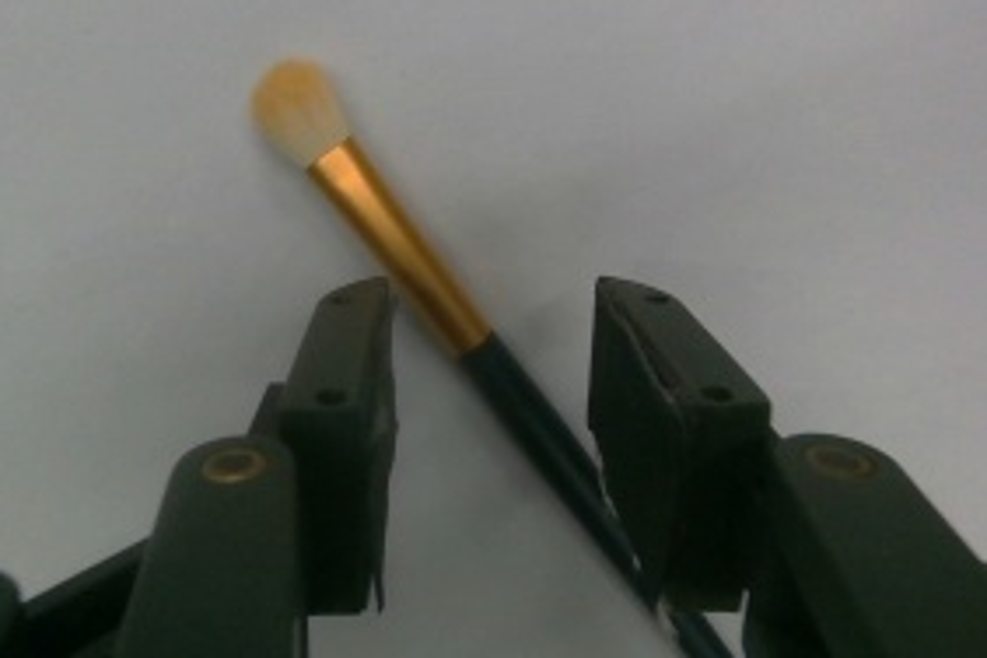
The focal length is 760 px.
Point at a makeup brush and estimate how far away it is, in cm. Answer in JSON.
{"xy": [292, 103], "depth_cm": 10.8}
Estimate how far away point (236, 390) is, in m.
0.116
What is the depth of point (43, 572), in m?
0.116
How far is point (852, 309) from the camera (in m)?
0.126
